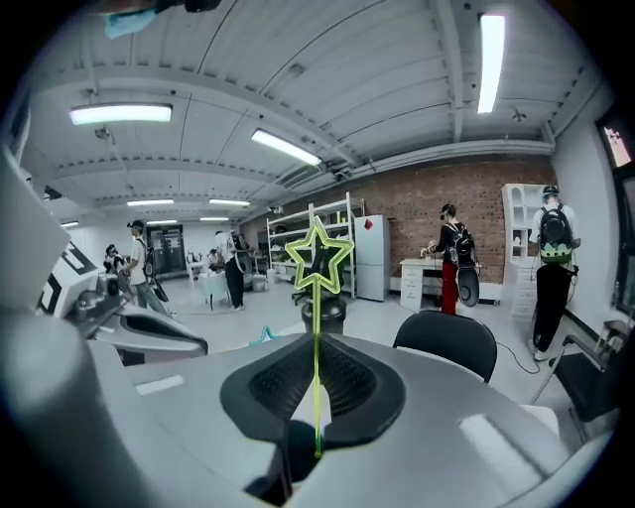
The camera is separated from point column 209, row 319 by 2.13 metres.
The camera sees point column 191, row 323 at a depth of 1.94 metres.
A string stretched from point column 391, row 283 to point column 191, row 323 would measure 3.74 metres.
distance from point column 406, row 190 to point column 380, row 204 is roughly 0.57 metres
Comparing point column 406, row 190 and point column 380, row 204, the more distant object is point column 380, row 204.
The real-world distance between point column 435, row 201 and point column 396, row 281 is approximately 1.65 metres.
The distance from the camera to point column 396, row 281 is 2.78 metres.
